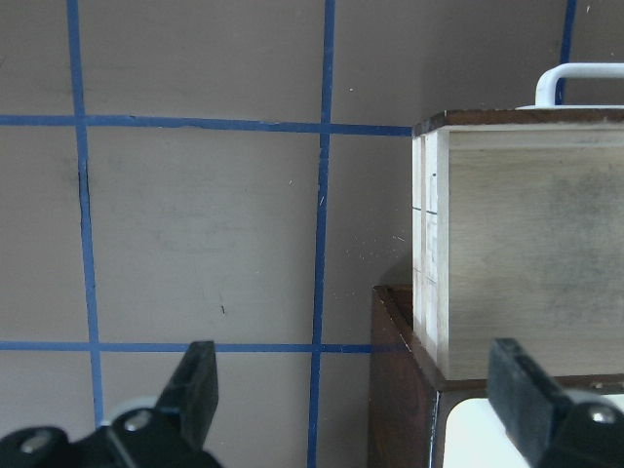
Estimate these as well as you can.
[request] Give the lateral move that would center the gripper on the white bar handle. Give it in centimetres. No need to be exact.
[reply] 16 right
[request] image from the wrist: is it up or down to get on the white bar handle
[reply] up
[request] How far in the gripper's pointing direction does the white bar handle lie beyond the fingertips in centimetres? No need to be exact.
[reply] 19
